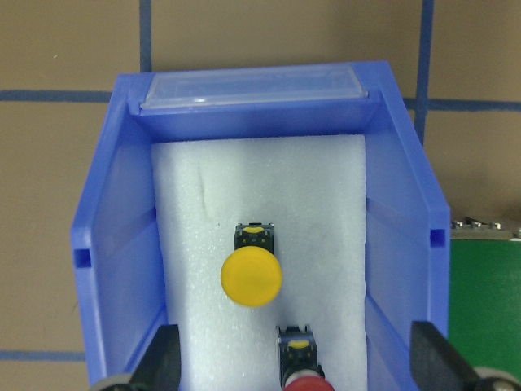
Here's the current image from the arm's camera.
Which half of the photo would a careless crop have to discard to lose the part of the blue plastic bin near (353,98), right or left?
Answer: right
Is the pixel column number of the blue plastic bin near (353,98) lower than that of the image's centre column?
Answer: no
